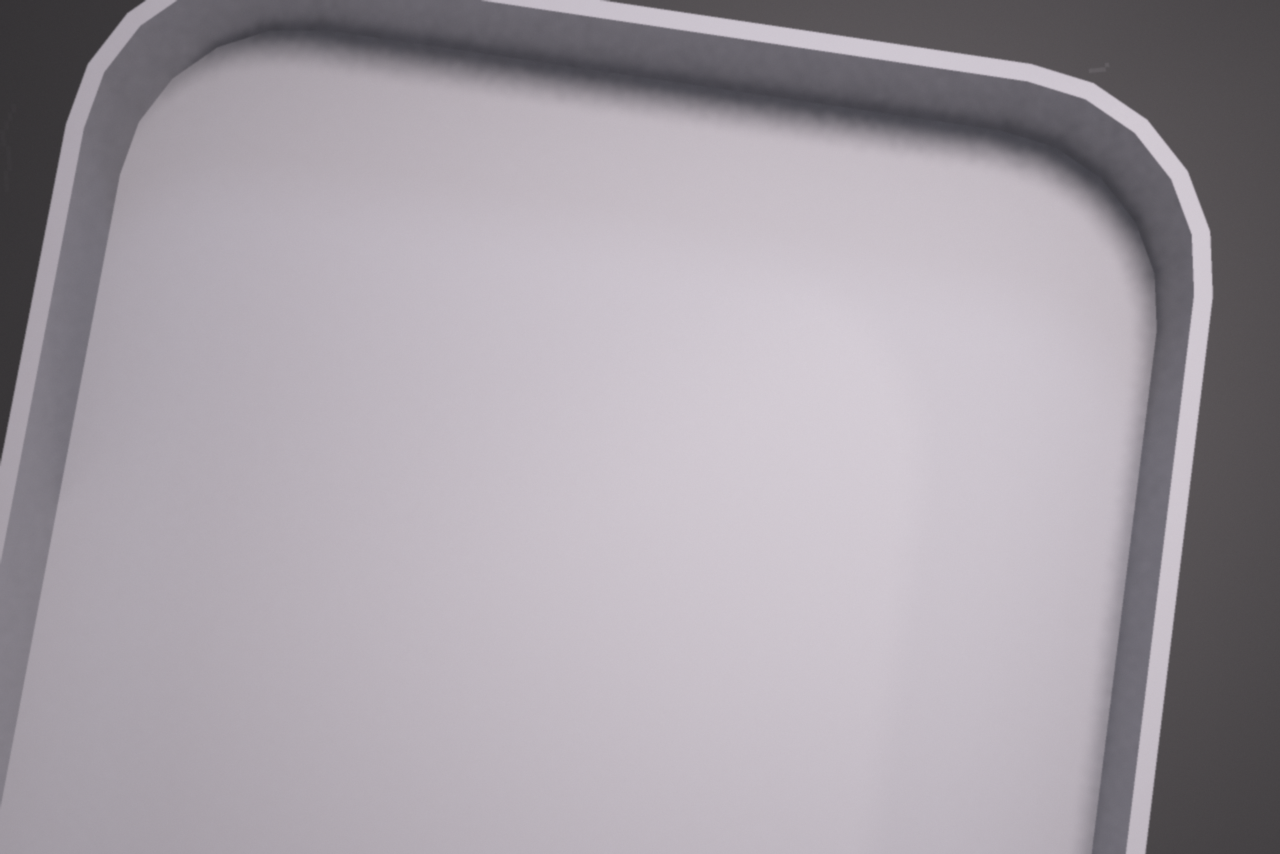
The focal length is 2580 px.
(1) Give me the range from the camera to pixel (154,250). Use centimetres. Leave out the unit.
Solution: 46.4
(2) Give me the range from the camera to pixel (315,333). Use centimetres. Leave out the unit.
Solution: 46.2
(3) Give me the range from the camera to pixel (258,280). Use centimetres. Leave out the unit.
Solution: 46.3
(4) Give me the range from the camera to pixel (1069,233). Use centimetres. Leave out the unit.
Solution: 46.5
